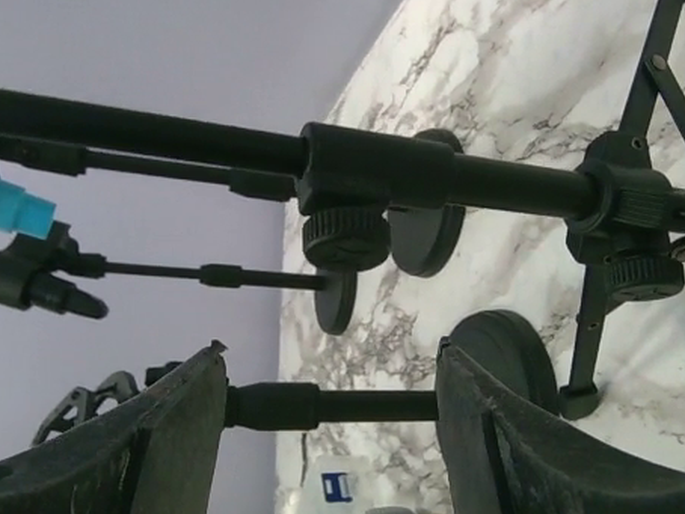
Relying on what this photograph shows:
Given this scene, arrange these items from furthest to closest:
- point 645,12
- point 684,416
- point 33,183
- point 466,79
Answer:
point 33,183 > point 466,79 > point 645,12 > point 684,416

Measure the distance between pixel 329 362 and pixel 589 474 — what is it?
60.6 centimetres

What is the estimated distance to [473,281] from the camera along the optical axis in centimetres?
37.9

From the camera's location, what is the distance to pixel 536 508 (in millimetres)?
68

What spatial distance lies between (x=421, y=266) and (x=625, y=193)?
0.264m

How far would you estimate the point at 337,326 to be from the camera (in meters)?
0.617

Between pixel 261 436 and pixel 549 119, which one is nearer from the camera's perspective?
pixel 549 119

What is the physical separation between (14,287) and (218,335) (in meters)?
0.450

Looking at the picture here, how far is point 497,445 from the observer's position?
87mm

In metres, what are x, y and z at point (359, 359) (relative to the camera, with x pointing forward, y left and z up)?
(0.570, -0.017, -0.099)

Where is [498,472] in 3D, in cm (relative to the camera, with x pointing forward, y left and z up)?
(8.5, -2.3, -3.2)

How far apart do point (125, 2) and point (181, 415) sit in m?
0.577

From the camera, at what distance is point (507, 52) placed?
1.197ft

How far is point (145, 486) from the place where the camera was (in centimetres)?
8.9

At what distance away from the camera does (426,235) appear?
1.371ft

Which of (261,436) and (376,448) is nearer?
(376,448)

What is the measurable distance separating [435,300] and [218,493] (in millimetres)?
630

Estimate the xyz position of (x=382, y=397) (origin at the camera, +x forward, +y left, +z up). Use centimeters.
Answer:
(31.2, -2.1, -7.4)

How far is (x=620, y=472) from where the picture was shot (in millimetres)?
68

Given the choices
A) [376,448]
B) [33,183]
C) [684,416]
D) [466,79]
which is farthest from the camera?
[33,183]

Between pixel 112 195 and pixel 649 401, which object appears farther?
pixel 112 195

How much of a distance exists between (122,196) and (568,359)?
83.4cm

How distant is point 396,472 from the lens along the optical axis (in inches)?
18.39
